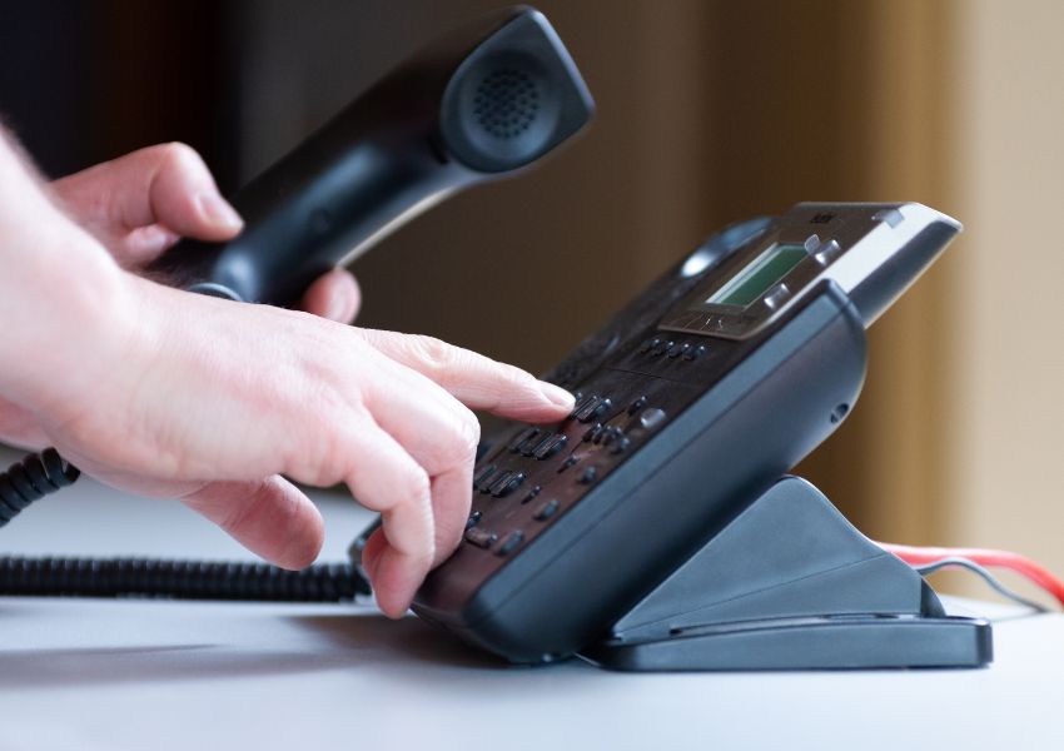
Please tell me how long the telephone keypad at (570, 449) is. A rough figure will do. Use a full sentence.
Taking its longest dimension, the telephone keypad at (570, 449) measures about 0.10 meters.
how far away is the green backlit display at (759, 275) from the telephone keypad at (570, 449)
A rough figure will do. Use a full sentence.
distance from the telephone keypad at (570, 449) to the green backlit display at (759, 275) is roughly 0.10 meters
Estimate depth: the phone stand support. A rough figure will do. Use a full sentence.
From the lens, the phone stand support is about 0.70 meters away.
